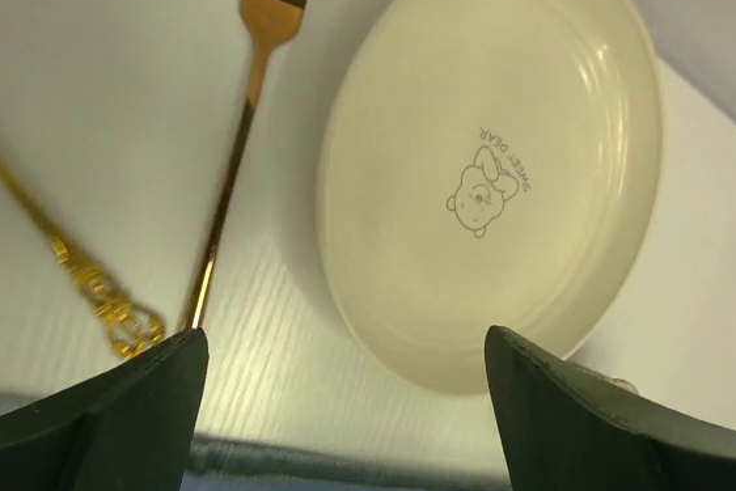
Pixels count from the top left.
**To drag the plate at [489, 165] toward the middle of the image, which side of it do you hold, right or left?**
Left

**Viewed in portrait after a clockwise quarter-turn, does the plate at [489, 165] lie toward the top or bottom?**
Bottom

